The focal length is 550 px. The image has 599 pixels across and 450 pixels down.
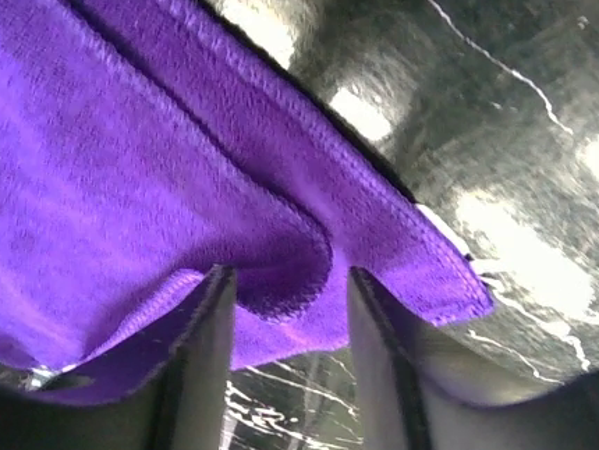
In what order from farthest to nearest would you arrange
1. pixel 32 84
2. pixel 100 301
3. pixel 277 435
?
pixel 277 435 > pixel 100 301 > pixel 32 84

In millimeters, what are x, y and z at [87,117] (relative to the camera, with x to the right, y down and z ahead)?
(-53, -27, 135)

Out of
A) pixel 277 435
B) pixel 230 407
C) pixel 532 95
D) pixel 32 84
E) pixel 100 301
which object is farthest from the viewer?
pixel 277 435

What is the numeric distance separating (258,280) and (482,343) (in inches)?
3.25

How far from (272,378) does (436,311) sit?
128mm

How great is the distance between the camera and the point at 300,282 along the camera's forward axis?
166 millimetres

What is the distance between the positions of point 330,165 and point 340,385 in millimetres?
154

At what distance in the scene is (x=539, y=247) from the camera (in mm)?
143

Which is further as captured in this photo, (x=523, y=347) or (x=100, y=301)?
(x=100, y=301)

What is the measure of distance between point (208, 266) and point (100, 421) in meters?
0.131

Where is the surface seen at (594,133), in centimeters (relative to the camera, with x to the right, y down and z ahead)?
(6.0, -1.9, 11.1)

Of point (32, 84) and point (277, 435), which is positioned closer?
point (32, 84)

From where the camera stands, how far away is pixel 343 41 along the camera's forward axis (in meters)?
0.109

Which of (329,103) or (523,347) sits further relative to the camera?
(523,347)

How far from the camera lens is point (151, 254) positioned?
183 mm

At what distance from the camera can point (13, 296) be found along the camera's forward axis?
0.242m

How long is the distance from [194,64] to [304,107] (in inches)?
1.03

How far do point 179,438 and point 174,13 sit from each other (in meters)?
0.081

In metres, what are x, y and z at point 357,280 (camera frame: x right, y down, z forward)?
(0.014, 0.014, 0.134)

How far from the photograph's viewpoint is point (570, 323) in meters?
0.167

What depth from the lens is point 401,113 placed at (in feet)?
0.394

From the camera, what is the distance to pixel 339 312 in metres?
0.191

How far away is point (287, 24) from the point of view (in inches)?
4.30
